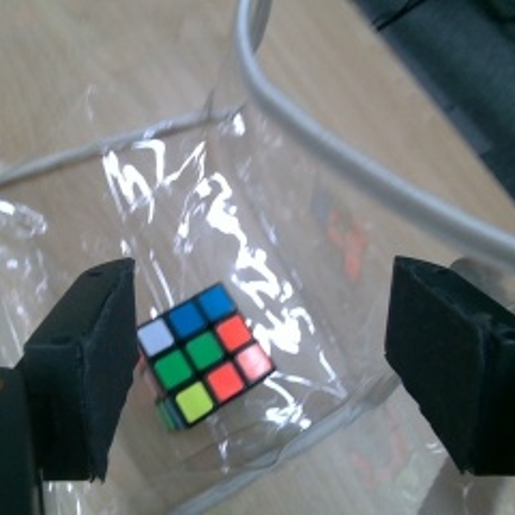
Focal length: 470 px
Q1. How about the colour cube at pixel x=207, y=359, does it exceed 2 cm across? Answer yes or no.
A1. Yes.

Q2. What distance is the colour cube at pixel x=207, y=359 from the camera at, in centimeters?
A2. About 23.6 cm.

